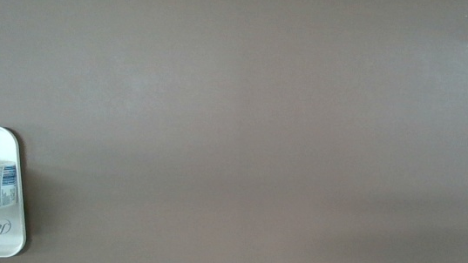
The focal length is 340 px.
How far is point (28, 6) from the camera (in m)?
0.530
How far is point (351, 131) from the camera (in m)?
0.540
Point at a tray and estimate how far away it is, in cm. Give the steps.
Position in the image: (4, 237)
Edges: (6, 129), (6, 257)
Apparent span = 257 − 129 = 128 px
Actual span ≈ 21.6 cm
Depth = focal length × actual span ÷ apparent span = 340 × 21.6 ÷ 128 = 57.4 cm
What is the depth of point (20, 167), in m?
0.554
